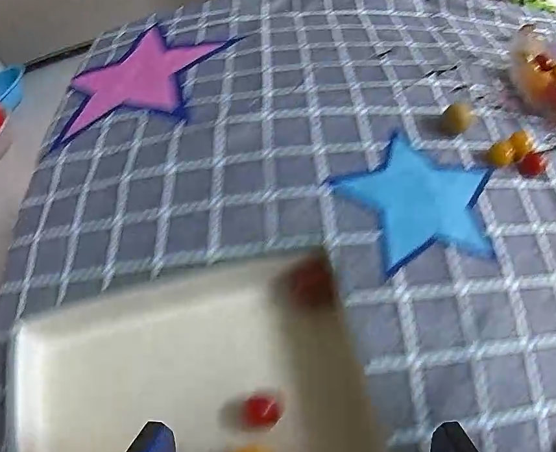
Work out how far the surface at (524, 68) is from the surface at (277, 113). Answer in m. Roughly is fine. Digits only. 0.25
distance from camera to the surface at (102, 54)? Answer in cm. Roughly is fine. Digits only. 46
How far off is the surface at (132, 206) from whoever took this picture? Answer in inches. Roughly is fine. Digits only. 12
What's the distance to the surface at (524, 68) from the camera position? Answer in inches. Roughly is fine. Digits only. 13
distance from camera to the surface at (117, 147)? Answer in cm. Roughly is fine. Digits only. 35
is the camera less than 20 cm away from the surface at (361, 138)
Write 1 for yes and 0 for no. 0
